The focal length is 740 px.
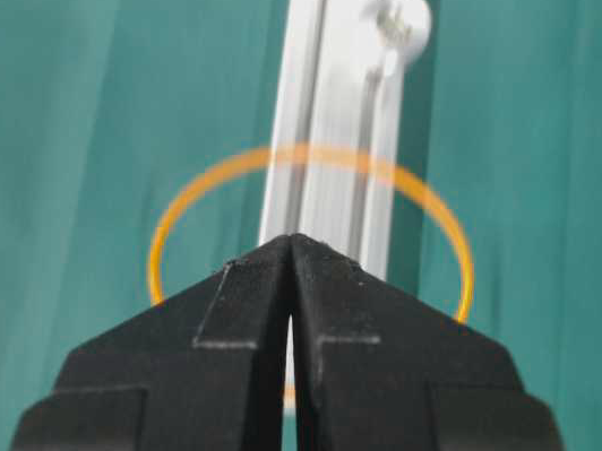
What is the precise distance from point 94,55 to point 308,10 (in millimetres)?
108

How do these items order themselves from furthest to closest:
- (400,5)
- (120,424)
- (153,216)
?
(153,216)
(400,5)
(120,424)

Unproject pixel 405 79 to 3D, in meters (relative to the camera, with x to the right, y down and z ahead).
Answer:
(0.054, -0.075, 0.379)

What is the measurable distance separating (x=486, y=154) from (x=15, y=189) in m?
0.23

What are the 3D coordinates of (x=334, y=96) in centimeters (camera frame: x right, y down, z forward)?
(1.6, -6.0, 34.3)

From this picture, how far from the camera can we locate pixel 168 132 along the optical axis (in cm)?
36.2

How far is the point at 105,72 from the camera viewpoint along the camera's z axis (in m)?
0.36

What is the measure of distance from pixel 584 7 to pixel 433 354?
0.37 metres

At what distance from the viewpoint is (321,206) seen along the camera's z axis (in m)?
0.34

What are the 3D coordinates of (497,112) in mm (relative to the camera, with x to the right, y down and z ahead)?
(102, -59, 384)

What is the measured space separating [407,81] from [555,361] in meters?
0.16

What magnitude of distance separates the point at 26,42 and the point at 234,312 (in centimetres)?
30.9

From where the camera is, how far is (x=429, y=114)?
37.9 cm

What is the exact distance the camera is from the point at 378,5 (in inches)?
12.43

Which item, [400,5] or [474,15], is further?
[474,15]

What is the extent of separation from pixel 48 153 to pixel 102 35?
6.5 centimetres

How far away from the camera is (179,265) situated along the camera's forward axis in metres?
0.36

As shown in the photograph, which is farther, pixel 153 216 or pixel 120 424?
pixel 153 216

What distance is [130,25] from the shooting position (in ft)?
1.20

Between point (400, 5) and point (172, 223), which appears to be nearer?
point (400, 5)

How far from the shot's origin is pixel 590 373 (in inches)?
14.58

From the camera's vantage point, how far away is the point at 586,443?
14.44 inches

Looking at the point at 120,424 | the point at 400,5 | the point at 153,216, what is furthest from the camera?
the point at 153,216
